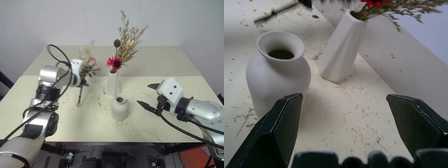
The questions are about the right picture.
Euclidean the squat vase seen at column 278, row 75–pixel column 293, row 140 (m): 0.078
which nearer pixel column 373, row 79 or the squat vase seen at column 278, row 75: squat vase seen at column 278, row 75
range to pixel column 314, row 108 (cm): 26.4
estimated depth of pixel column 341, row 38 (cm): 24.2
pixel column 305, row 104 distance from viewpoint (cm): 26.2
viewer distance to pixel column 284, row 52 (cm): 16.2
